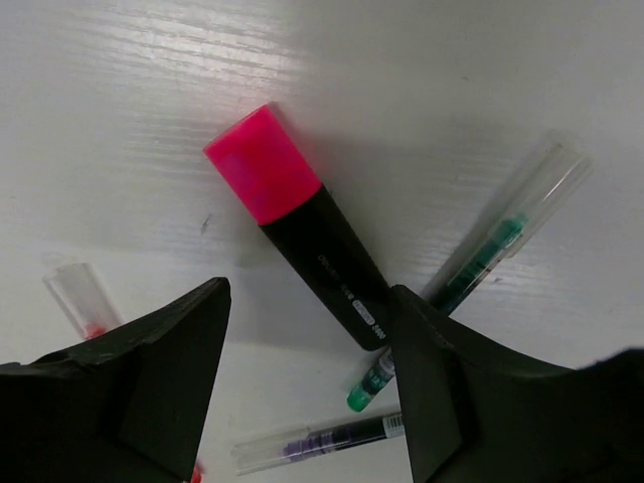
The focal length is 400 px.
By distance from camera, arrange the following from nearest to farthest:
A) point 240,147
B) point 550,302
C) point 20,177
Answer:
point 240,147 → point 20,177 → point 550,302

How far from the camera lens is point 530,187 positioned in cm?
14.4

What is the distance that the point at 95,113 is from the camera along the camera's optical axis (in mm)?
135

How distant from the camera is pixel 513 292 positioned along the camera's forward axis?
0.165 metres

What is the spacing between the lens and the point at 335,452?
0.213m

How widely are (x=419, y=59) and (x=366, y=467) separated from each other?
8.08 inches

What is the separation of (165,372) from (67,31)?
112 mm

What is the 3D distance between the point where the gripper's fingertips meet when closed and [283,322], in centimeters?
3.2

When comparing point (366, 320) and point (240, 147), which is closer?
point (240, 147)

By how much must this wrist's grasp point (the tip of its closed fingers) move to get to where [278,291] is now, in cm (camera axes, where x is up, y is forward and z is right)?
(-0.3, 1.7, -1.2)

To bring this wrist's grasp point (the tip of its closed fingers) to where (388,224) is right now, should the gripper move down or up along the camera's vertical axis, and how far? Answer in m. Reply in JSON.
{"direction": "up", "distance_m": 0.024}

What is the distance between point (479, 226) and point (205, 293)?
10.4cm

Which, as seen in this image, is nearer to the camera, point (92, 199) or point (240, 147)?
point (240, 147)

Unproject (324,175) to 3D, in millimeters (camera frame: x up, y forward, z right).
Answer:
(25, 144, 1)

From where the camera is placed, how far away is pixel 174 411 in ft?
0.324

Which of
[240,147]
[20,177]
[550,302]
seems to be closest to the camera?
[240,147]

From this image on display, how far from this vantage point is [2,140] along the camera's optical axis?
0.140m

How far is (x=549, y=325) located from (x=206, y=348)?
14.5 cm

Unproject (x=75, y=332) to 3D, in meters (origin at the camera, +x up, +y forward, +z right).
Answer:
(-0.040, 0.179, -0.113)

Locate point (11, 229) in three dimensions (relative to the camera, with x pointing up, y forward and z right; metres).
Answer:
(0.006, 0.156, -0.124)

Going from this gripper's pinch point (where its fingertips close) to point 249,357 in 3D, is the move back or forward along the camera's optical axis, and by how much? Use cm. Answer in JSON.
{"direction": "forward", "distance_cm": 3.4}

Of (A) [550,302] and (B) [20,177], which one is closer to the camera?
(B) [20,177]

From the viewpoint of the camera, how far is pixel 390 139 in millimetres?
138

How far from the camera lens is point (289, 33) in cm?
12.3

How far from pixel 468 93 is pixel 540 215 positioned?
0.056 metres

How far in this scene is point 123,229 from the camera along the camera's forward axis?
15.5cm

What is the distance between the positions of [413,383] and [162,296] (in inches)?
4.46
